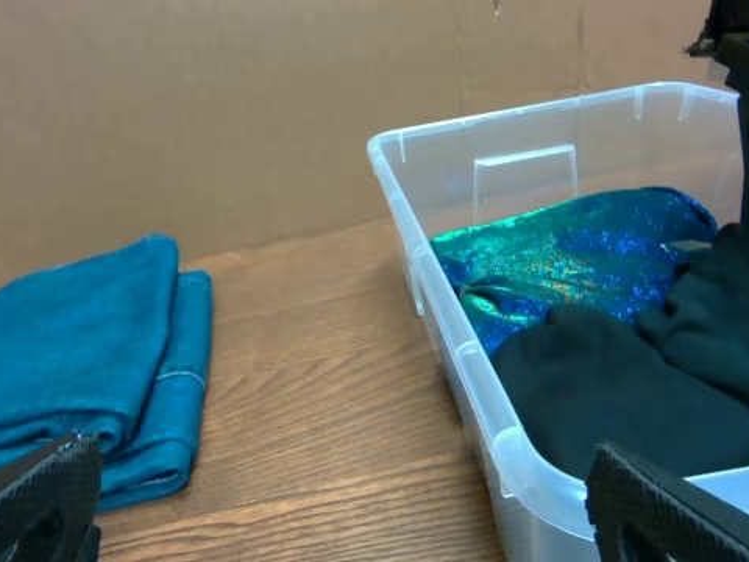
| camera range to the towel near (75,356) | 15 inches |
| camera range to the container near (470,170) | 18 inches |
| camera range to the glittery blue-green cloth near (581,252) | 15 inches |
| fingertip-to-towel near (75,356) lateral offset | Left: 8 inches |
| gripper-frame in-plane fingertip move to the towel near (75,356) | Left: 8 inches, down: 6 inches |
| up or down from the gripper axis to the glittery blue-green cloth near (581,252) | Down |
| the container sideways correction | Right: 5 inches |
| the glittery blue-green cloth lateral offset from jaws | Right: 7 inches |
